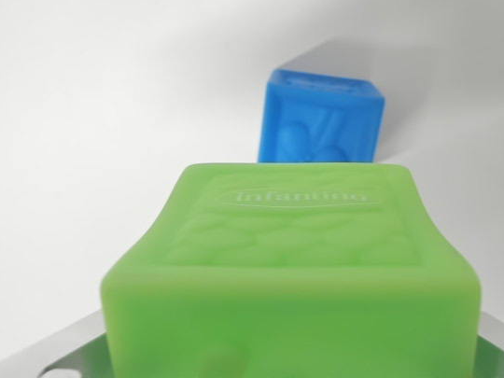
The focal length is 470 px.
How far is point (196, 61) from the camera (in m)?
0.26
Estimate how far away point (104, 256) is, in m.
0.29
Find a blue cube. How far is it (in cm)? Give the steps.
Location: (320, 117)
Opposite edges: (264, 115), (378, 128)
Size in the image = √((378 − 264)² + (128 − 115)²) = 115 px
Actual size ≈ 5.2 cm
Distance from the camera = focal length × actual size / size in the image = 470 × 5.2 / 115 = 21.3 cm
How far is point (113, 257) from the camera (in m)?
0.29
